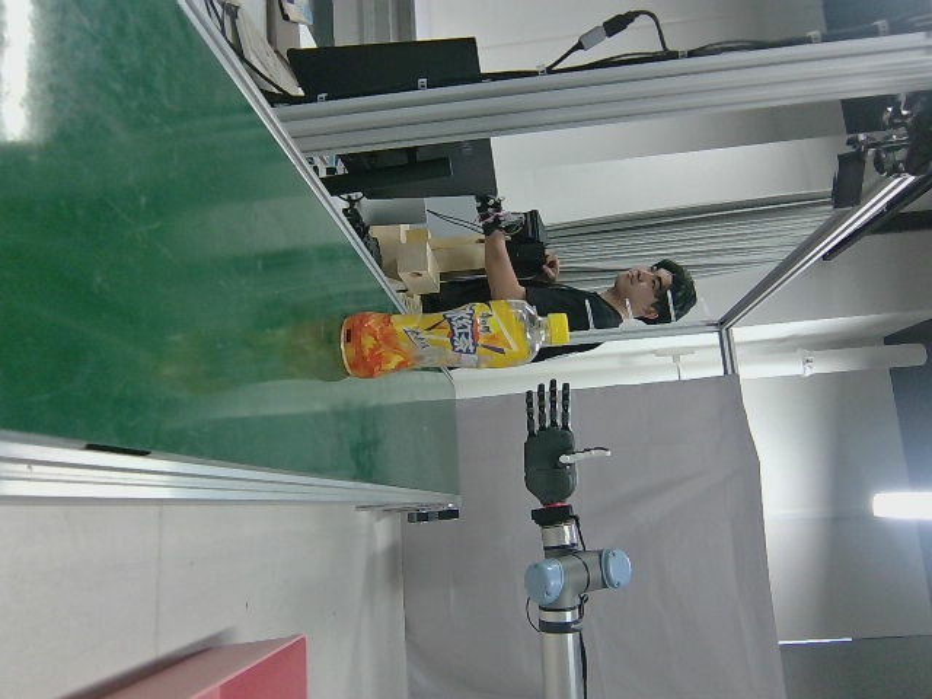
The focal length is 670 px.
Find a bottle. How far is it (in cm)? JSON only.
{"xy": [497, 334], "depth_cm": 69.3}
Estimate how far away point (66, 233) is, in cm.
25.9
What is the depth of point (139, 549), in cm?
63.6
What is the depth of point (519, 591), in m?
1.73
